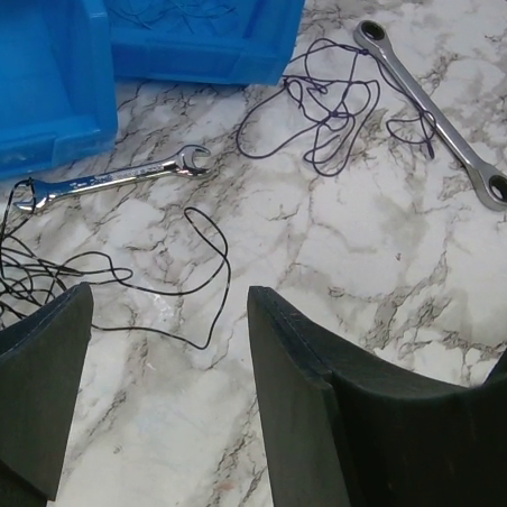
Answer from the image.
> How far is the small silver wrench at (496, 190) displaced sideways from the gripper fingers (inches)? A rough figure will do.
Best guess: 11in to the right.
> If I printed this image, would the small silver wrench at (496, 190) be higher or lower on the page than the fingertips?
In the image, the small silver wrench at (496, 190) appears higher than the fingertips.
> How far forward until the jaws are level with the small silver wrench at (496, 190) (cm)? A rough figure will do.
About 21cm along the axis.
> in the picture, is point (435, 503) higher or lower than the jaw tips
In the picture, point (435, 503) appears lower than the jaw tips.
